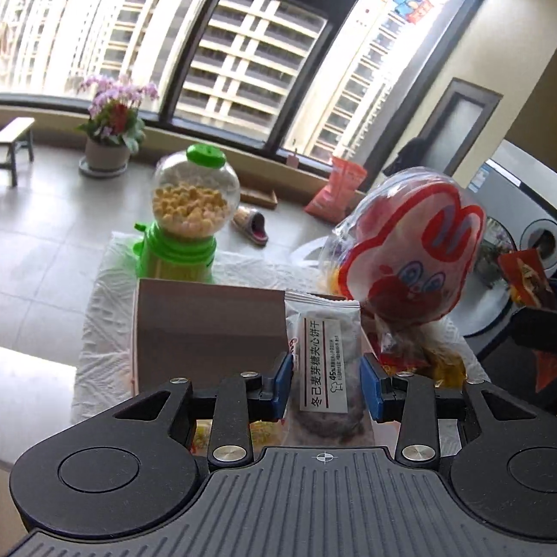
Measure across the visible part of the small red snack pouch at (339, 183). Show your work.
Real size ≈ 38.3 cm
Edge pixels: (321, 218), (351, 161)
Size in the image = √((351 - 321)² + (218 - 161)²) = 64 px
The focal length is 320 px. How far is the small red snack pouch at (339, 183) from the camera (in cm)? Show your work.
Depth = focal length × real size / size in the image = 320 × 38.3 / 64 = 191.5 cm
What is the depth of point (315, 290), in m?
0.408
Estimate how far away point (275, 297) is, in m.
0.273
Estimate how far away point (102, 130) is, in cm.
109.3
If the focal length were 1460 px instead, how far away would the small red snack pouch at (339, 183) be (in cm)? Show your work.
Depth = focal length × real size / size in the image = 1460 × 38.3 / 64 = 873.7 cm
